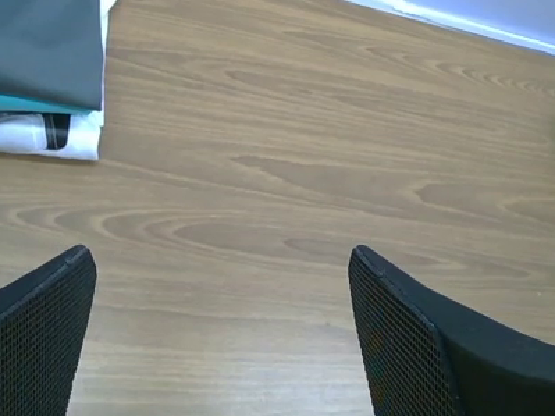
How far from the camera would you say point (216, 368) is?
The depth of point (216, 368) is 16.1in.
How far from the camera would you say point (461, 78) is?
The depth of point (461, 78) is 25.3in.
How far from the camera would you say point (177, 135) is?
The depth of point (177, 135) is 18.6in.
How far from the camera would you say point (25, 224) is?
The depth of point (25, 224) is 15.6in.
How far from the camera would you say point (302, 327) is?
The depth of point (302, 327) is 17.6in.
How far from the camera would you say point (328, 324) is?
The depth of point (328, 324) is 17.9in.
